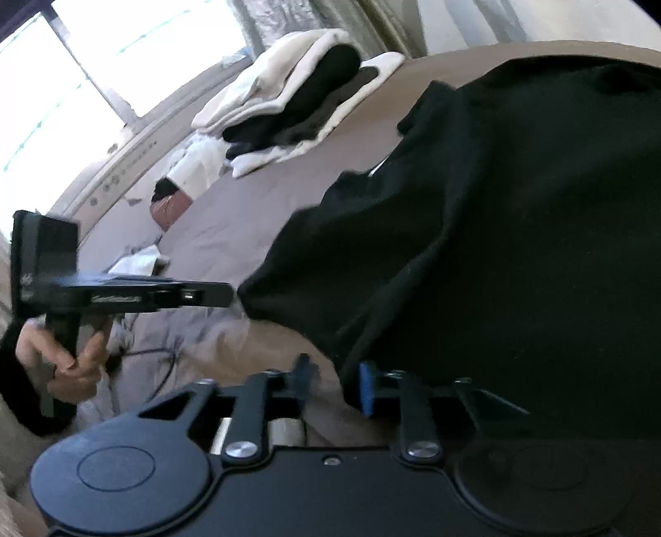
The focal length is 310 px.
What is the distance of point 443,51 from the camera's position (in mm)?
793

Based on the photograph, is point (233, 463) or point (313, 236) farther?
point (313, 236)

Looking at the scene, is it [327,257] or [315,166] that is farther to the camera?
[315,166]

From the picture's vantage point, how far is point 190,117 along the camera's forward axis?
0.94 meters

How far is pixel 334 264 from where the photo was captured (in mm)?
186

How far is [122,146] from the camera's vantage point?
2.896ft

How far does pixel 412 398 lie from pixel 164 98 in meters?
1.32

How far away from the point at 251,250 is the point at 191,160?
0.58 meters

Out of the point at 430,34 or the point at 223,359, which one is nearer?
the point at 223,359

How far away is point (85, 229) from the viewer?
86.6cm

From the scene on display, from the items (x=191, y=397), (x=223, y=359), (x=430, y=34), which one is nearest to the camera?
(x=191, y=397)

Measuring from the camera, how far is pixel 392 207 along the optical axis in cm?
17.9

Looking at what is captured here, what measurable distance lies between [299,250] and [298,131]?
38.9 cm

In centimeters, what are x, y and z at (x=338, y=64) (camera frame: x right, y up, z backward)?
(0.5, 44.4, -49.9)

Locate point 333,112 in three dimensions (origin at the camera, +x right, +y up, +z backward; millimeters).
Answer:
(-5, 325, -510)

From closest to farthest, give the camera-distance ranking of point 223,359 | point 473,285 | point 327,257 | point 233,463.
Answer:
1. point 233,463
2. point 473,285
3. point 327,257
4. point 223,359

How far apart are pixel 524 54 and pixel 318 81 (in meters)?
0.41

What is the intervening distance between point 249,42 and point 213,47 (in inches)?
7.90

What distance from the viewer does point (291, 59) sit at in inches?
17.26

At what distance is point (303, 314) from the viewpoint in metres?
0.18

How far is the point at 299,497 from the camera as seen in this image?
4.3cm

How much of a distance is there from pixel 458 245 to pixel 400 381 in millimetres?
87

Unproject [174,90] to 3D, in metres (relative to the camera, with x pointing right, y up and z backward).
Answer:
(-0.653, 0.796, -0.932)
